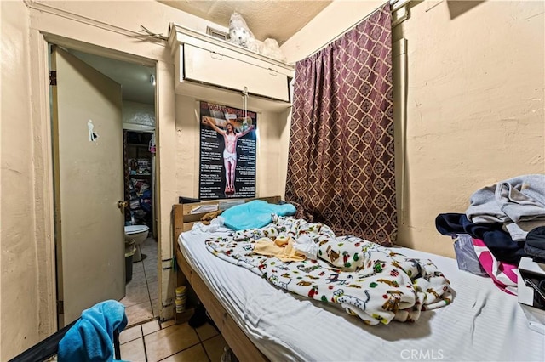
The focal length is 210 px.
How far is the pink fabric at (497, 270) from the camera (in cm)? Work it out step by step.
Endpoints: (471, 238), (516, 295)
Physical size ≈ 27.4 cm
Apparent size = √((516 − 471)² + (295 − 238)²) = 73 px
Distance = focal length × physical size / apparent size = 210 × 27.4 / 73 = 78.8 cm
